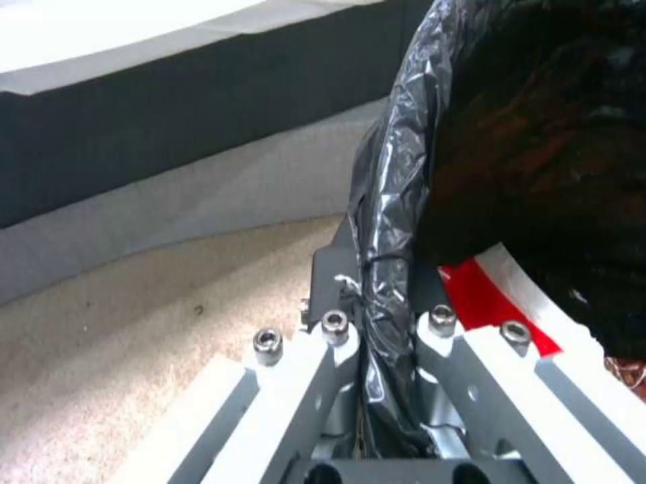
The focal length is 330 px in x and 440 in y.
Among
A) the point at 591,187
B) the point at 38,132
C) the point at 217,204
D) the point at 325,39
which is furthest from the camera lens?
the point at 217,204

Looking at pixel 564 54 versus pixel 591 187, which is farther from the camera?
pixel 591 187

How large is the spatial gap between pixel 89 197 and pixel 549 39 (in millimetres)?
506

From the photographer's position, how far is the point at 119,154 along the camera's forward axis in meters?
0.419

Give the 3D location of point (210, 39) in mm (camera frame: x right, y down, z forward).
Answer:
(-127, -175, 368)

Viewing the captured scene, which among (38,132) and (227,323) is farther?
(227,323)

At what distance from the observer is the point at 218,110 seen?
0.449 m

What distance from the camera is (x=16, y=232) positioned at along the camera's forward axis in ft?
1.573

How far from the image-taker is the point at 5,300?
537mm

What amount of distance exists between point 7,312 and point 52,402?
200 mm

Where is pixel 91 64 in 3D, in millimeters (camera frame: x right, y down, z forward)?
(-235, -138, 328)

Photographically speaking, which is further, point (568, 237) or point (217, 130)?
point (217, 130)

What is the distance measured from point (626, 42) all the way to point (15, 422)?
0.648m

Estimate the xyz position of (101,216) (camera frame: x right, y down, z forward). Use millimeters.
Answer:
(-345, -34, 506)

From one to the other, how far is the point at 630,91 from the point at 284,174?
0.448 meters

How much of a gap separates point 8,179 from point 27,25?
0.175 metres

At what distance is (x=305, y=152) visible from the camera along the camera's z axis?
53.8cm

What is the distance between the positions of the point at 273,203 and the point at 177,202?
15.8cm

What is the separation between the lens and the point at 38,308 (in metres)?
0.530

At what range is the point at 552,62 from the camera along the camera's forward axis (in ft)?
0.496

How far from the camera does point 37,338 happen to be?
496 mm

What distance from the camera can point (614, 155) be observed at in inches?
7.09

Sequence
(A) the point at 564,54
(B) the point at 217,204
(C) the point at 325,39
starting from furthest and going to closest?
(B) the point at 217,204, (C) the point at 325,39, (A) the point at 564,54
